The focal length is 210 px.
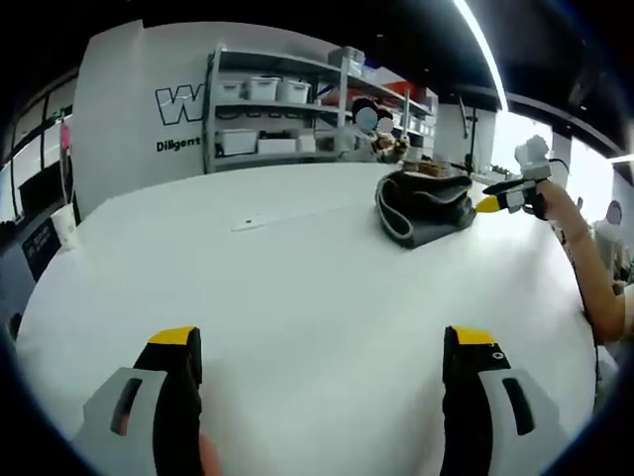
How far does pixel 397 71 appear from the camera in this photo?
10.623 ft

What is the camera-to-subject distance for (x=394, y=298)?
7.58 inches

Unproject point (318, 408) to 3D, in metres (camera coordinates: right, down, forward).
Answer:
(-0.002, 0.104, 0.098)

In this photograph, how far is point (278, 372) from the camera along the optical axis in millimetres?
120

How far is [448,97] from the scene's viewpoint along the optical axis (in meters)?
4.111

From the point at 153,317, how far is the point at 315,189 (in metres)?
0.475

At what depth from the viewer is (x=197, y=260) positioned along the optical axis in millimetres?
228

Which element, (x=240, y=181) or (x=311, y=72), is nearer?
(x=240, y=181)

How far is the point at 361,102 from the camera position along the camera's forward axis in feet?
4.917

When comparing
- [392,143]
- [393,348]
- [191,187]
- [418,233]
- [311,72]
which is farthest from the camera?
[311,72]

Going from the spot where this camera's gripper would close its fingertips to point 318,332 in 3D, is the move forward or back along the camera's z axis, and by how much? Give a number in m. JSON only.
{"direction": "forward", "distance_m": 0.031}

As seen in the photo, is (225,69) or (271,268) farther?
(225,69)

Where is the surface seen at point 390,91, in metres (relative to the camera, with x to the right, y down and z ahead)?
(1.112, -2.328, 2.634)

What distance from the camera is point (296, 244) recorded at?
279 millimetres

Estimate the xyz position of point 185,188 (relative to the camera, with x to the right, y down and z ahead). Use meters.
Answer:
(-0.422, -0.153, 0.547)

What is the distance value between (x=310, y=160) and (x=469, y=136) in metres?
4.556

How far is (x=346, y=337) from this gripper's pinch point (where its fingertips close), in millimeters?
45

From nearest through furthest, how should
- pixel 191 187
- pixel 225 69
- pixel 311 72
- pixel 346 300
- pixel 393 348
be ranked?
pixel 393 348 → pixel 346 300 → pixel 191 187 → pixel 225 69 → pixel 311 72

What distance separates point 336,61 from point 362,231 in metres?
2.892

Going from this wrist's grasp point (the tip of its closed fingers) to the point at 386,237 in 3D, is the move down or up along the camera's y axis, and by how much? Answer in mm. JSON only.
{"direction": "up", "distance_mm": 51}

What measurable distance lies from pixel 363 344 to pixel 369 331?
0.048ft

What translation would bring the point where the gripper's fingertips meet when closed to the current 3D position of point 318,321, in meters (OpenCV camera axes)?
(0.000, 0.019, 0.041)

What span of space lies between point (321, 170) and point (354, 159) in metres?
0.730

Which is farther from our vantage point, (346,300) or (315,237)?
(315,237)

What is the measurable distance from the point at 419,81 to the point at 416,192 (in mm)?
5432

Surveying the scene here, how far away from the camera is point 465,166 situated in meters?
1.721

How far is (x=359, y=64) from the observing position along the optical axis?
210.2 centimetres
